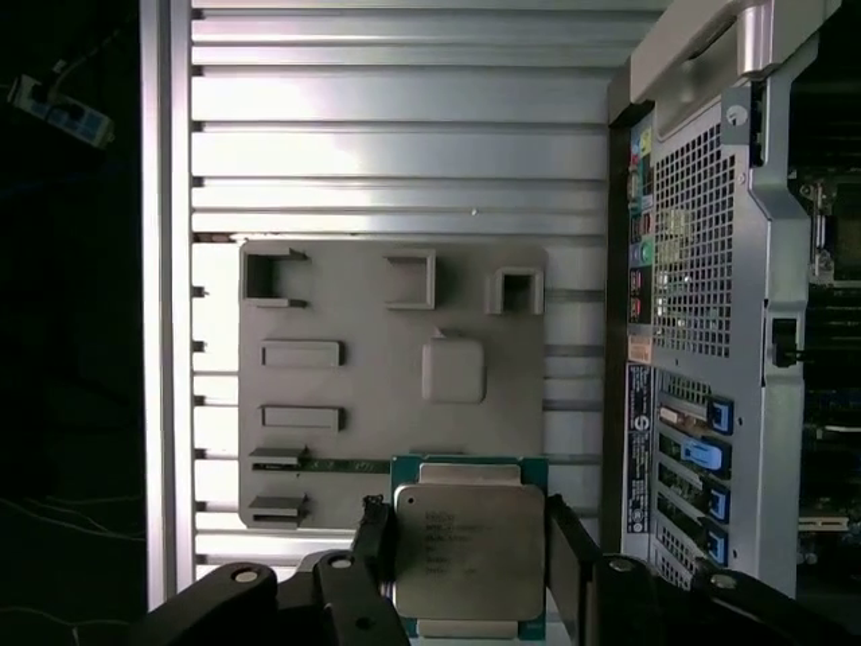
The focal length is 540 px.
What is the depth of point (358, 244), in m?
0.38
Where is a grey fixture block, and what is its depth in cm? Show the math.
Position in the image: (279, 353)
Endpoints: (261, 354), (341, 354)
Size in pixels = 341 - 261 = 80 px
Actual size ≈ 5.6 cm
Distance from the camera = focal length * actual size / size in pixels = 540 * 5.6 / 80 = 37.8 cm
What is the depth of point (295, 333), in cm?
37.9
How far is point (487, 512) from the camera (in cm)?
15.0
